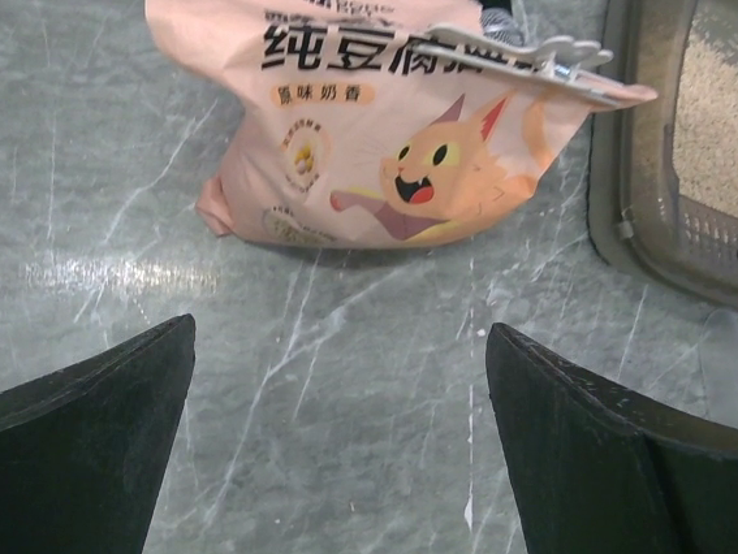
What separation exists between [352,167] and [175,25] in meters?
0.11

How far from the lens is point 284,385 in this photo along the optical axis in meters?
0.37

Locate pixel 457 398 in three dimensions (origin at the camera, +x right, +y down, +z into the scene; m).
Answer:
(0.070, 0.096, 0.406)

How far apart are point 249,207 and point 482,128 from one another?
15.1cm

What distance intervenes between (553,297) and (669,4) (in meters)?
0.25

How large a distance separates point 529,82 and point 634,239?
17.7 centimetres

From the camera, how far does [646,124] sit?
1.287ft

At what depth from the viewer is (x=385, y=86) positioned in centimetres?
25.3

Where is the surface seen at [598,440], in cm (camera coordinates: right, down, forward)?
(3.6, 2.5, 8.0)

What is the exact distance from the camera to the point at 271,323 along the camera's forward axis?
0.37m

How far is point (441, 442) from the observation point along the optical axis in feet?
1.31

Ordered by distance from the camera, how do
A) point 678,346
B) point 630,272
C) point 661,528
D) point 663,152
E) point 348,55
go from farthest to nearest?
point 678,346
point 630,272
point 663,152
point 348,55
point 661,528

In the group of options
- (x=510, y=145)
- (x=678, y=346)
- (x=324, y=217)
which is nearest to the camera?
(x=324, y=217)

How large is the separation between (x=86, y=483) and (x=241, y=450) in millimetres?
279

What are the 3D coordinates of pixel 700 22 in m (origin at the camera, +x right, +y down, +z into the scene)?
(0.348, -0.267, 0.529)

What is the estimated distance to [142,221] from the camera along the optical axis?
351 mm

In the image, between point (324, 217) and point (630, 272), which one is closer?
point (324, 217)

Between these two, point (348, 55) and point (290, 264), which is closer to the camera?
point (348, 55)

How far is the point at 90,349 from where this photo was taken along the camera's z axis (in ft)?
1.09

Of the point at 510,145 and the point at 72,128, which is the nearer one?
the point at 510,145

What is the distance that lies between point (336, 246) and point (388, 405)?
134 mm

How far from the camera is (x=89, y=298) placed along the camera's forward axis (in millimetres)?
336

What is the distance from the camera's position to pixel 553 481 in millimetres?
97
